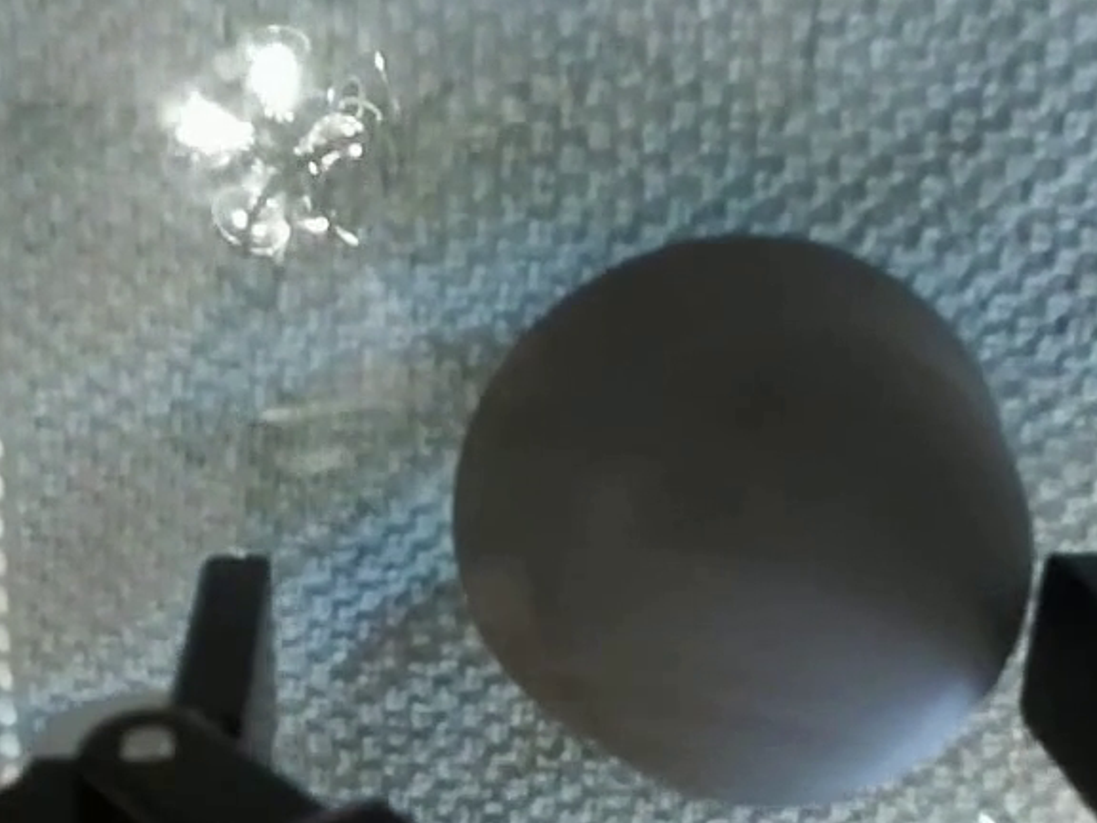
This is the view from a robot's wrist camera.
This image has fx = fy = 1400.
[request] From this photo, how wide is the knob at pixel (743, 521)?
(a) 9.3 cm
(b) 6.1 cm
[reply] b
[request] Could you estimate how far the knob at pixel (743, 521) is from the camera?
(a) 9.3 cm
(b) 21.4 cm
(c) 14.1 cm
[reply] c
